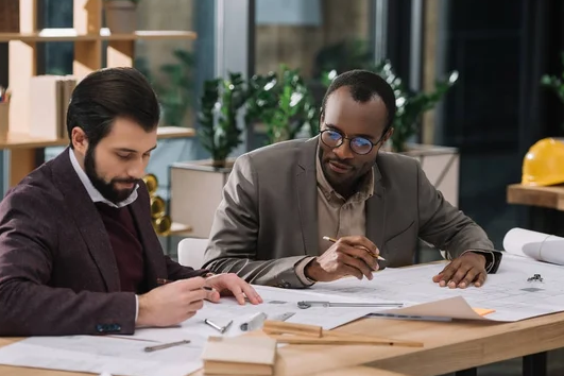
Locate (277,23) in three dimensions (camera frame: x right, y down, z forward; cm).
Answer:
(-2, -96, 906)

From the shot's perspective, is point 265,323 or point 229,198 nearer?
point 265,323

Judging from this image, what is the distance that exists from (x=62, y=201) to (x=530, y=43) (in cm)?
796

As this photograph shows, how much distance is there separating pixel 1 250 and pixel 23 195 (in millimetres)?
159

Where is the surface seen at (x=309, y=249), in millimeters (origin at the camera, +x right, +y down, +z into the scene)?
(81, 180, 4567)

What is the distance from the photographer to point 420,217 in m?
4.89

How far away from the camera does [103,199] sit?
3654 mm

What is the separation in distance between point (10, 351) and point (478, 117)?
8.26 meters

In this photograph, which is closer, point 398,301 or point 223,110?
point 398,301

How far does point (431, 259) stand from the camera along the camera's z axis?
10.00m

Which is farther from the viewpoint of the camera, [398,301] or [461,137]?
[461,137]

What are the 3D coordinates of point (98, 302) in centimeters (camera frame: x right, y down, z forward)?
(-40, 25, 334)

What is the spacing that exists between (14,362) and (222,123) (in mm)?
4503

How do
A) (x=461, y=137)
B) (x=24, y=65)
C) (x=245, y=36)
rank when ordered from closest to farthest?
1. (x=24, y=65)
2. (x=245, y=36)
3. (x=461, y=137)

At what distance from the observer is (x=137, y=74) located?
3601 mm

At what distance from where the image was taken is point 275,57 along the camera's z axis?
9162 millimetres

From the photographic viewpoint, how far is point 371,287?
4143 mm

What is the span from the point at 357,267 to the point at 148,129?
2.47 feet

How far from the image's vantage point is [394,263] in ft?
15.6

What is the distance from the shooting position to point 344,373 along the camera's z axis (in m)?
3.07

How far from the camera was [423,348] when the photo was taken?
3330 millimetres

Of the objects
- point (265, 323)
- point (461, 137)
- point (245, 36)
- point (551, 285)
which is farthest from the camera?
point (461, 137)

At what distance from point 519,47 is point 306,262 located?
290 inches
